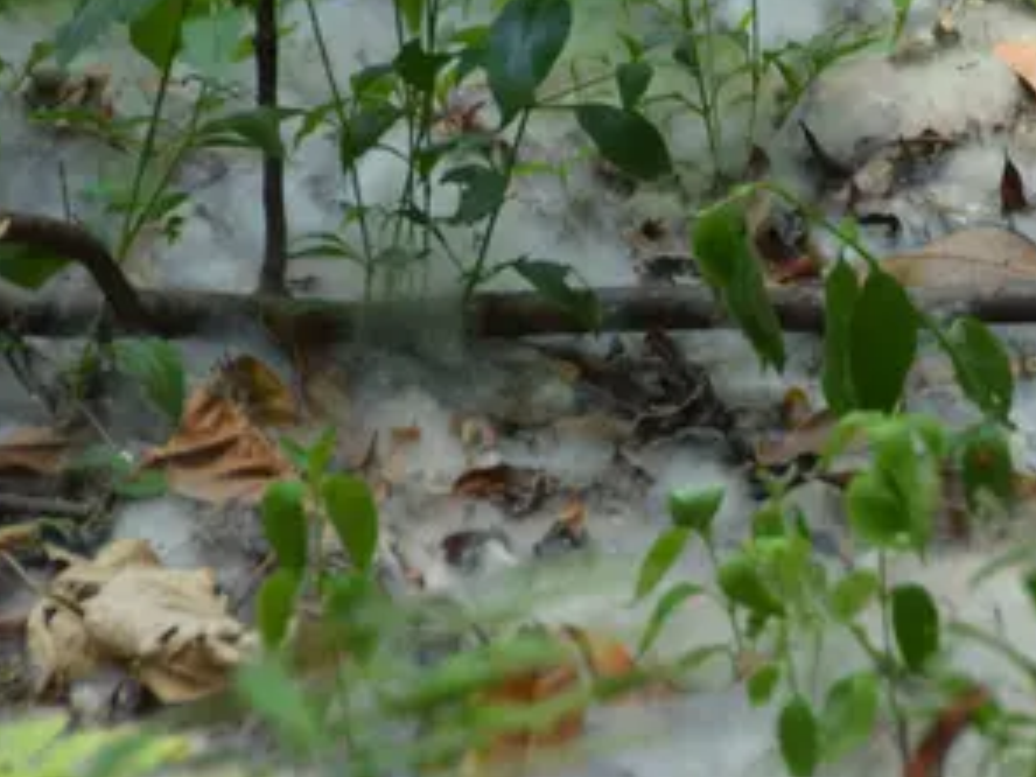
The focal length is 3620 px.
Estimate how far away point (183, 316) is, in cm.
149.7
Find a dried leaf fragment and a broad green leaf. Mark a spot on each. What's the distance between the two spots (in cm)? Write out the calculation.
Dried leaf fragment: pixel (138, 624), depth: about 130.8 cm
Broad green leaf: pixel (740, 278), depth: about 134.8 cm
Difference across the image: about 24.9 cm
Depth difference = 134.8 - 130.8 = 4.0 cm
Straight-line distance = sqrt(difference across the image^2 + depth difference^2) = sqrt(24.9^2 + 4.0^2) = 25.2 cm
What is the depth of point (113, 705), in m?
1.302
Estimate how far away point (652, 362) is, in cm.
151.0
